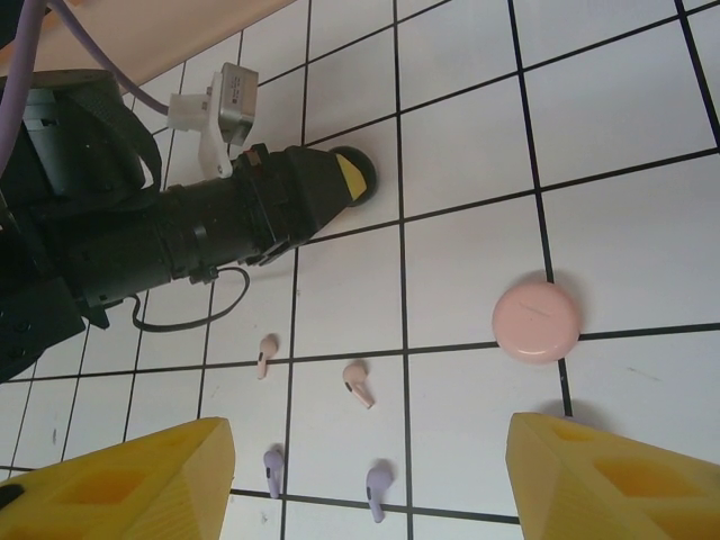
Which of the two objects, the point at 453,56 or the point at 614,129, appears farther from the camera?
the point at 453,56

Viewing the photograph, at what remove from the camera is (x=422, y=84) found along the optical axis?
0.37 metres

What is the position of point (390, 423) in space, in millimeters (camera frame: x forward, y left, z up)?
(301, -21, -101)

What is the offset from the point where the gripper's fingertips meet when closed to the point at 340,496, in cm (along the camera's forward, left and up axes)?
(21.0, 1.5, -11.8)

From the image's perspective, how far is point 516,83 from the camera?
32.7 cm

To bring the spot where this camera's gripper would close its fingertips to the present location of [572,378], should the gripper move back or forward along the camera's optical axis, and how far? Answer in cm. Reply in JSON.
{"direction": "forward", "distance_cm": 16.2}

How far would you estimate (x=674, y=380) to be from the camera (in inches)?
9.09

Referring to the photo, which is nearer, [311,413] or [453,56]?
[311,413]

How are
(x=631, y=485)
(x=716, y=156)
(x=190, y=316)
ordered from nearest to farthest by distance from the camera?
(x=631, y=485)
(x=716, y=156)
(x=190, y=316)

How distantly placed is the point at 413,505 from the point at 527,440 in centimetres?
22.7

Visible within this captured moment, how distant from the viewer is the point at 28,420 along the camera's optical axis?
0.52m

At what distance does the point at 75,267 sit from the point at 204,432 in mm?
191

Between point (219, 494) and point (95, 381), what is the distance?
1.563 ft

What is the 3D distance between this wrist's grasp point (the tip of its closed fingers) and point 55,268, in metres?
0.20

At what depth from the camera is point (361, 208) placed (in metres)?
0.36

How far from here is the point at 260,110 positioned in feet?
1.54

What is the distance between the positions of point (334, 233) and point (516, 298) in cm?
16.4

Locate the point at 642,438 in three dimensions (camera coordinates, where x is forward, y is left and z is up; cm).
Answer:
(23.1, -14.8, -8.6)

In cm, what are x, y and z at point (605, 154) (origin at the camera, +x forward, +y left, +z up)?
(28.1, -15.7, 7.6)

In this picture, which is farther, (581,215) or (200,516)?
(581,215)

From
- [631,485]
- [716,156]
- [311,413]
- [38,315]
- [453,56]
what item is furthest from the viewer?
[453,56]

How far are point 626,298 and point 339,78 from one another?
31.5cm

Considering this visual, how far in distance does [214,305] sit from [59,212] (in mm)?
211

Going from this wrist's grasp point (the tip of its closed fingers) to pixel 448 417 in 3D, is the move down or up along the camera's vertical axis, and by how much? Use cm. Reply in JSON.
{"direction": "down", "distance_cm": 5.7}

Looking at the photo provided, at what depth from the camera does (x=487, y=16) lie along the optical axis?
0.36m

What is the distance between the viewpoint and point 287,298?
37.7 centimetres

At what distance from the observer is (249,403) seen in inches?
14.40
